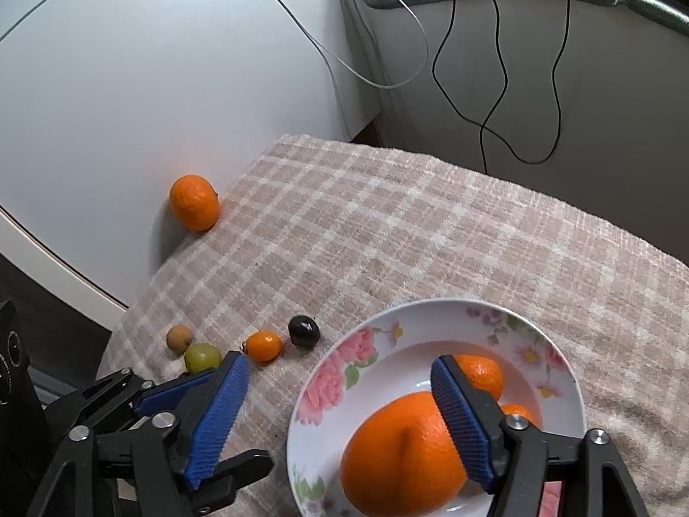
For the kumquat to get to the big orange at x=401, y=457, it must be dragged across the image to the right.
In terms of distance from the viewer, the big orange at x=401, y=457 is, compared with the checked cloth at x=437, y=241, closer.
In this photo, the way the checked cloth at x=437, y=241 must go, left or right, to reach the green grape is left.
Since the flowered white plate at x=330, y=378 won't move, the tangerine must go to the right in the image to meet it.
